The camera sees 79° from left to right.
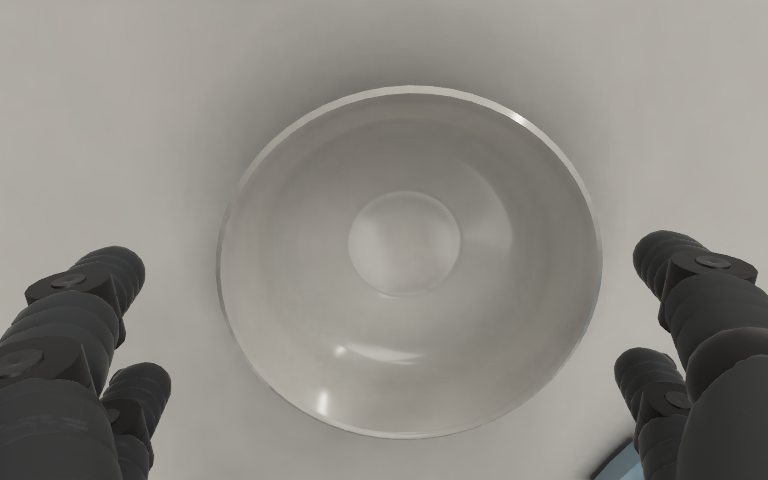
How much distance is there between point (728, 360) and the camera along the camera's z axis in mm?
72

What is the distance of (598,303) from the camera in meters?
0.198

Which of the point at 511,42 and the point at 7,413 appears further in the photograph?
the point at 511,42

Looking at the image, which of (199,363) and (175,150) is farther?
(199,363)

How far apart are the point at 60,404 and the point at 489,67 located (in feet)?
0.512

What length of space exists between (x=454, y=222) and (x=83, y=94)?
14.4 centimetres

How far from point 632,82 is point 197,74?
0.157 meters

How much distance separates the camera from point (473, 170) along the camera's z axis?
164 millimetres

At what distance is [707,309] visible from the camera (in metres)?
0.085

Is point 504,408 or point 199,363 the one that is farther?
point 199,363

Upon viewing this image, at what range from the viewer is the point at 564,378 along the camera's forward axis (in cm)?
21.1

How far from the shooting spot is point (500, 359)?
0.567ft

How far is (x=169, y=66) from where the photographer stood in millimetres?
165

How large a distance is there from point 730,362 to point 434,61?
0.426 ft

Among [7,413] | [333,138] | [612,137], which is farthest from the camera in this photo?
[612,137]

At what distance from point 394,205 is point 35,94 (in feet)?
0.447

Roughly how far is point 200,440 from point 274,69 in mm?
173

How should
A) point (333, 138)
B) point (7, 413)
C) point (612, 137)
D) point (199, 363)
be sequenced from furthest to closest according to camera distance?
point (199, 363) → point (612, 137) → point (333, 138) → point (7, 413)

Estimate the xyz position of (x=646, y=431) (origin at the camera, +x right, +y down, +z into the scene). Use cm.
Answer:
(6.3, 4.6, 11.1)

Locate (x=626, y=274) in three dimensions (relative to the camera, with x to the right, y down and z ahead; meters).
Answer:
(0.101, 0.014, 0.194)

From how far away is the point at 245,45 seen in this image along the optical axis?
163mm

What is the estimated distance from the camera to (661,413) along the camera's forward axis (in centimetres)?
11.1

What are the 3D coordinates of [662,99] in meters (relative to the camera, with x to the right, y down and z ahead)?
(0.102, -0.051, 0.170)
